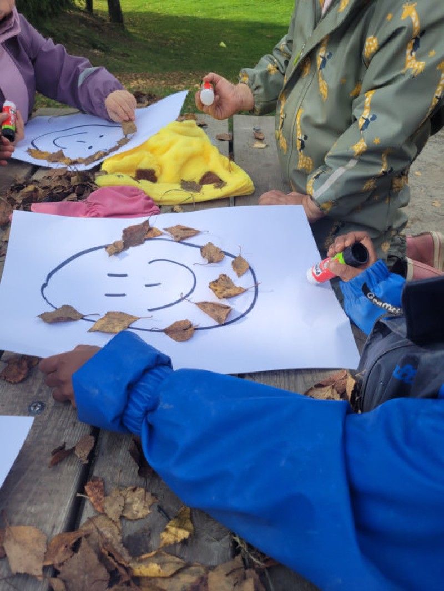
Query: how far away is the blue rain jacket sleeve at pixel (378, 288) from the yellow fleece garment at pixel (176, 168)
[centimetres]
Result: roughly 44 cm
Query: Give me the direct distance from the purple jacket sleeve at pixel (67, 74) to the elastic cuff of sleeve at pixel (114, 378). [centimetres]
Result: roughly 91 cm
Query: the elastic cuff of sleeve at pixel (114, 378) vs the purple jacket sleeve at pixel (67, 74), which is further away
Result: the purple jacket sleeve
Query: What is the distance between the camera and the blue rain jacket sleeve at pixel (378, 288) in centimetres?
Result: roughly 102 cm
Query: The yellow fleece garment is how far from the camera in centimetres?
Result: roughly 132 cm
